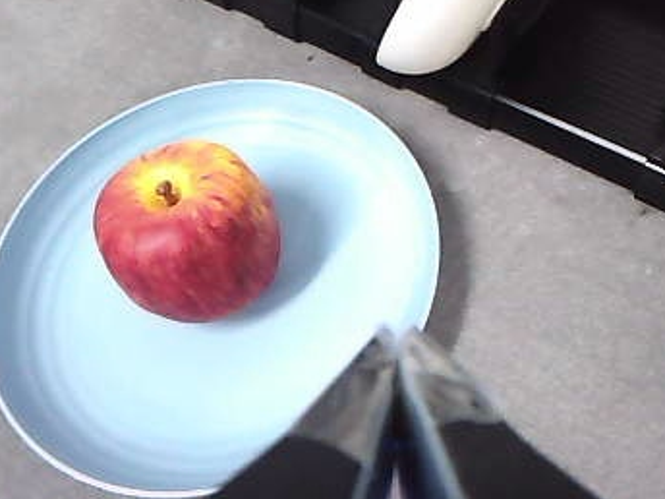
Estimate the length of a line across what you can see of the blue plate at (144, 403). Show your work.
True size ≈ 20.1 cm
Edges: (12, 422), (385, 126)
Apparent size = √((385 − 12)² + (422 − 126)²) = 476 px
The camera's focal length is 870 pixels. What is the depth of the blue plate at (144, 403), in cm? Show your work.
Distance from the camera = focal length × true size ÷ apparent size = 870 × 20.1 ÷ 476 = 36.7 cm
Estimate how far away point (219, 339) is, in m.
0.373
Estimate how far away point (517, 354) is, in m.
0.363
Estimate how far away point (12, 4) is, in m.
0.510
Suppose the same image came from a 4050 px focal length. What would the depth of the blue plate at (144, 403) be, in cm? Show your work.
Distance from the camera = focal length × true size ÷ apparent size = 4050 × 20.1 ÷ 476 = 171.0 cm
